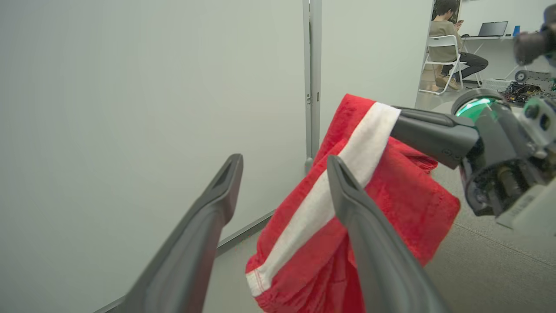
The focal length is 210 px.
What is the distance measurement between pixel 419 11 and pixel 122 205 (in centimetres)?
157.2

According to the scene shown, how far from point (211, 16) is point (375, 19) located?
2.437 ft

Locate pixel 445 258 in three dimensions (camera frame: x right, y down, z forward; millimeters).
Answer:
(333, 216, 404)

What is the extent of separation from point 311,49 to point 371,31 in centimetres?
35.9

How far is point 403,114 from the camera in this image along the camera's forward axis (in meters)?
0.153

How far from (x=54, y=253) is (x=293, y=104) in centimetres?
74.3

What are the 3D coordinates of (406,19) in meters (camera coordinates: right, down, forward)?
(0.657, -0.666, 1.047)

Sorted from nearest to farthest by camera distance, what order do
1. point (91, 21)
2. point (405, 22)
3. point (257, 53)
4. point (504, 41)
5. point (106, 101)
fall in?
point (91, 21) < point (106, 101) < point (257, 53) < point (405, 22) < point (504, 41)

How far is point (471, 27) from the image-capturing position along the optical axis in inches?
112.17

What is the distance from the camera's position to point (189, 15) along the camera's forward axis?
46.3cm

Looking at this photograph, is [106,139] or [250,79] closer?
[106,139]

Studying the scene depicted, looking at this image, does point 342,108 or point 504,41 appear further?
point 504,41

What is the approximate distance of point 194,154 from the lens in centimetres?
57.6

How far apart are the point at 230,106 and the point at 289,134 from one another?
0.262 meters

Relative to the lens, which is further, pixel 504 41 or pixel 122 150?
pixel 504 41

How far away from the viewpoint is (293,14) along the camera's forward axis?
0.641 m

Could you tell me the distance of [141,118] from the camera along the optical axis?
471mm

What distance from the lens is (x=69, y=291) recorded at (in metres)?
0.470

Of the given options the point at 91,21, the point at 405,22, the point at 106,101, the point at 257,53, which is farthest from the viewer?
the point at 405,22

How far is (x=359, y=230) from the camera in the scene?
0.070m

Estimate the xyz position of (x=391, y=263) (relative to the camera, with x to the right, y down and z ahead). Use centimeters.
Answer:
(3.1, 3.1, 5.7)

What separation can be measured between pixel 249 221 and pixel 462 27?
406.7 cm

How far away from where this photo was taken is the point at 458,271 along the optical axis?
389mm
